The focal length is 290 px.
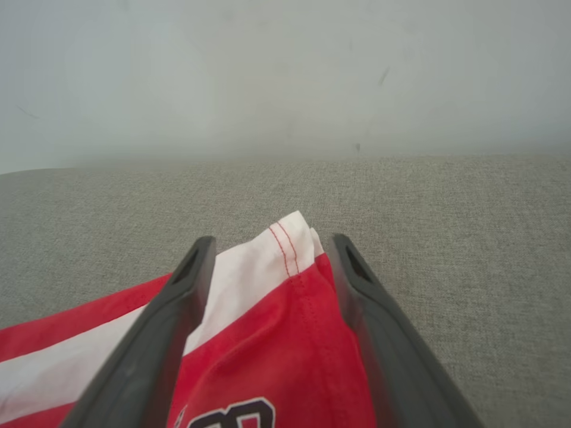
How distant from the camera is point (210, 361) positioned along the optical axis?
139mm

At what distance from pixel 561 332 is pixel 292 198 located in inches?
6.36

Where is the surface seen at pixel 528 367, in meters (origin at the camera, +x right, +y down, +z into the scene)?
(0.105, 0.066, 0.122)

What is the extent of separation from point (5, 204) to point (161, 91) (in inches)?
7.22

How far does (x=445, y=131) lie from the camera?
0.307 m

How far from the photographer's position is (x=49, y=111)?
35.3 cm

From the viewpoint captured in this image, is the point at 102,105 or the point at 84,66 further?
the point at 102,105

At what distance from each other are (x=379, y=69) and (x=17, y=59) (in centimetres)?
39.0

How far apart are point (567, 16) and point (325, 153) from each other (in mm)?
234

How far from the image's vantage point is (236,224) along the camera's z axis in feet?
0.659

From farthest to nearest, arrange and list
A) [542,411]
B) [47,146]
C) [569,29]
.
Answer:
1. [47,146]
2. [569,29]
3. [542,411]

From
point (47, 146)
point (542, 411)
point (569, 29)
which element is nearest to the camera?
point (542, 411)

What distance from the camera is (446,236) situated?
0.574ft

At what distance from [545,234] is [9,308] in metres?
0.325

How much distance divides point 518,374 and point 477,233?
79 mm

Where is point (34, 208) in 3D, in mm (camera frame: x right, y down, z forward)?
(-217, -5, 244)

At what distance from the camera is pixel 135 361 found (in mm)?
63

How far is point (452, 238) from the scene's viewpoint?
0.174 metres

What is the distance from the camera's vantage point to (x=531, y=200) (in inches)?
7.41

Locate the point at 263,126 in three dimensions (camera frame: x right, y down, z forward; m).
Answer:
(-0.024, -0.100, 0.331)

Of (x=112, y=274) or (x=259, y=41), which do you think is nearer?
(x=112, y=274)

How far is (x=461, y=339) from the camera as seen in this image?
0.437 feet

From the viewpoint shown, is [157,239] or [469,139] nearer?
[157,239]
